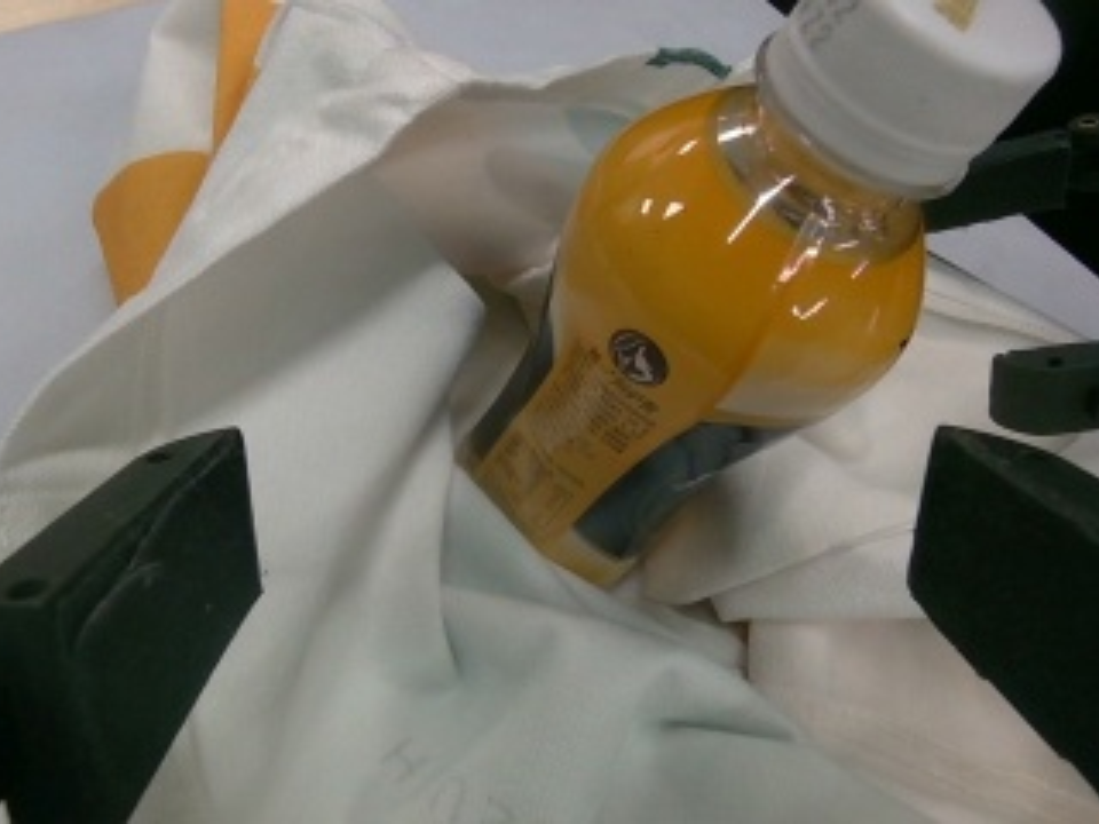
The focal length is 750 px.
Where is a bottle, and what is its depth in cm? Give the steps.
Location: (729, 321)
Opposite edges: (591, 171), (906, 340)
Size in pixels = sqrt((906 - 591)^2 + (340 - 171)^2) = 357 px
Actual size ≈ 5.4 cm
Depth = focal length * actual size / size in pixels = 750 * 5.4 / 357 = 11.3 cm
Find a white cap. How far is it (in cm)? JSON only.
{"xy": [901, 77], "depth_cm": 8.4}
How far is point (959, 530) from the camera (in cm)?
8.5
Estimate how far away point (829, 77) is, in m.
0.089
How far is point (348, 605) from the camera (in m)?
0.158
